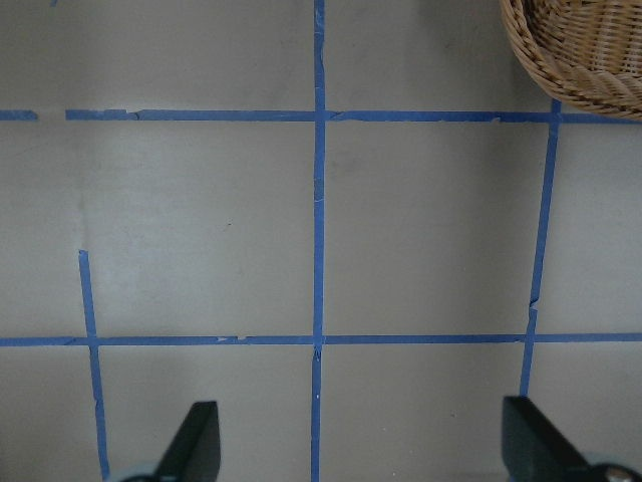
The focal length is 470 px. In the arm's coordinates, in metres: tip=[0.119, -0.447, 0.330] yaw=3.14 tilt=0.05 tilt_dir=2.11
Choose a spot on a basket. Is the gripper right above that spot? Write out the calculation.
Basket: pixel (578, 47)
Spot straight below the gripper: (326, 247)
Offset right in the picture ≈ 0.243 m
Offset up in the picture ≈ 0.189 m
Picture right, in the arm's axes = (cos(yaw), sin(yaw)) = (cos(3.14), sin(3.14)) = (-1.000, 0.002)
Picture up, in the arm's axes = (-sin(yaw), cos(yaw)) = (-0.002, -1.000)
Move = offset right · picture right + offset up · picture up = 0.243 · (-1.000, 0.002) + 0.189 · (-0.002, -1.000) = (-0.243, -0.189) m
Target = tip + move = (0.119, -0.447) + (-0.243, -0.189) = (-0.124, -0.636) m
Distance to move = √((-0.243)² + (-0.189)²) = 0.308 m
Lined up (within 0.02 m)? 0.308 ≥ 0.02, so no
